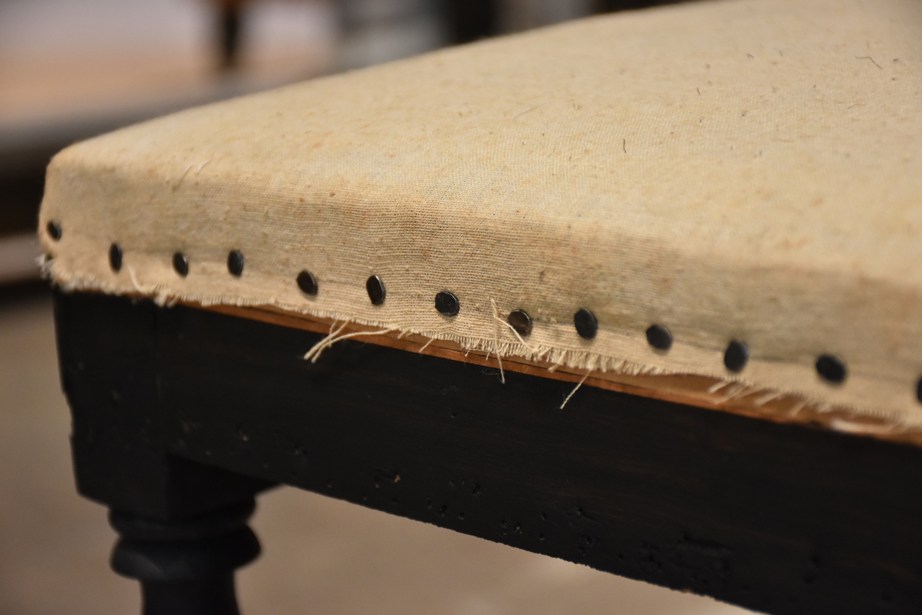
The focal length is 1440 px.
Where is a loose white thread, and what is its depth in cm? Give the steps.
Location: (343, 337)
Edges: (304, 355), (396, 327)
Size in the image = √((396 - 304)² + (355 - 327)²) = 96 px
Physical size ≈ 2.9 cm
Depth = focal length × physical size / size in the image = 1440 × 2.9 / 96 = 43.5 cm
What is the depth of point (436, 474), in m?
0.437
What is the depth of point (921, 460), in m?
0.346
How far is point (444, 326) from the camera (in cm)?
41.1
